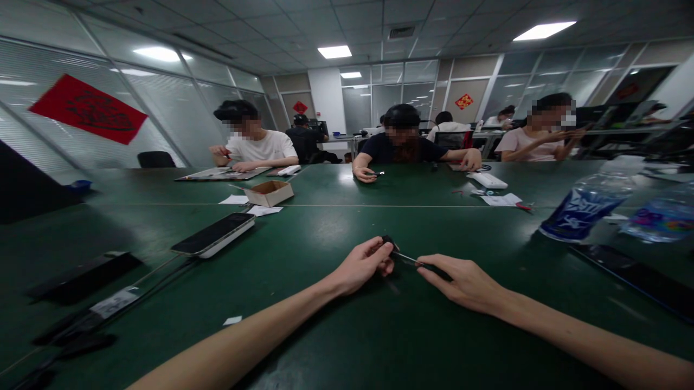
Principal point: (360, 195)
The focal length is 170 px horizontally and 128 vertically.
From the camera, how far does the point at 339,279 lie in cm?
24.5

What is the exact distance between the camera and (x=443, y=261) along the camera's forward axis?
0.254m

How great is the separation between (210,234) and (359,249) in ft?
1.200

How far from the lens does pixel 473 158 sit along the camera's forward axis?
82.4 centimetres

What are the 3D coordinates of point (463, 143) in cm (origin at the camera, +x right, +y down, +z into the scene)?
(132.1, -88.5, 215.3)

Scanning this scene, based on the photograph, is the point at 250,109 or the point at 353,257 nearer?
the point at 353,257

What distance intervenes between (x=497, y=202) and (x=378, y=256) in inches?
20.60

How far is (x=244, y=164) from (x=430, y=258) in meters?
1.094

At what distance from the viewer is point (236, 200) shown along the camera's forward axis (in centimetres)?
63.2

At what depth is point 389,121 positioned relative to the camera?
85.1cm

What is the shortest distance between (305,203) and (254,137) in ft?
2.879

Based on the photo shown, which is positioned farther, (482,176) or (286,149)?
(286,149)

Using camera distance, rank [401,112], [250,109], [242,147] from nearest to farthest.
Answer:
[401,112] < [250,109] < [242,147]

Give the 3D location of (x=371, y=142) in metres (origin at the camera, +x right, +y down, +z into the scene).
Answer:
(0.071, -0.449, 1.058)

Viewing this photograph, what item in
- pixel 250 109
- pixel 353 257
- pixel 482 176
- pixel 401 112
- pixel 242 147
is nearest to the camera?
pixel 353 257

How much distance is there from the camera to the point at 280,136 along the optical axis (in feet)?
3.840

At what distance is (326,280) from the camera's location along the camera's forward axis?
0.245m

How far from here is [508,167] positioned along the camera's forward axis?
3.969 feet

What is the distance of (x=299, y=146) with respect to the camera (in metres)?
2.260

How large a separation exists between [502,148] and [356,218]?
1.445 metres

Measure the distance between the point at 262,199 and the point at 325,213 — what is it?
0.718 feet

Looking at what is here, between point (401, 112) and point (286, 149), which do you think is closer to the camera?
point (401, 112)

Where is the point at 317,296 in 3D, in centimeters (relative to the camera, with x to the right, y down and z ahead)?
(-5.8, 18.2, 23.0)
